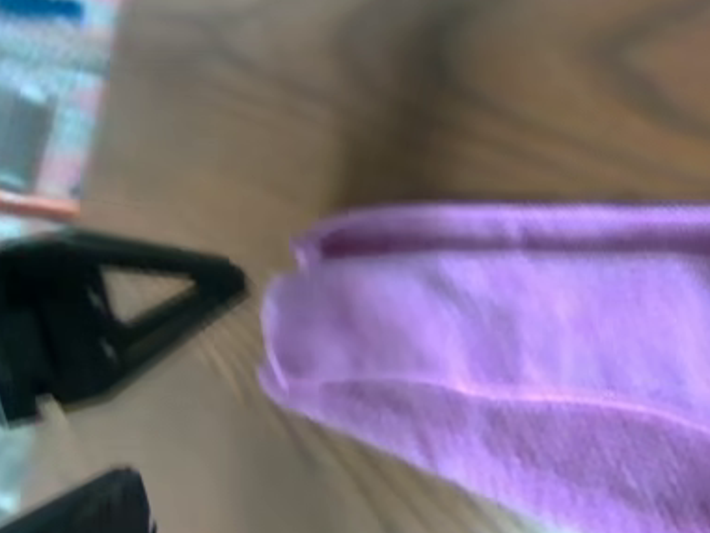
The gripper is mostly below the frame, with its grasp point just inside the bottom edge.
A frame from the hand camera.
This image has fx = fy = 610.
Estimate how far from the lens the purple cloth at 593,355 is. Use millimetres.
221 millimeters
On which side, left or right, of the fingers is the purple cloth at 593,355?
right
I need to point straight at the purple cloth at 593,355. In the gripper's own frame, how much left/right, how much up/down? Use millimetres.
right 58 millimeters, down 41 millimeters
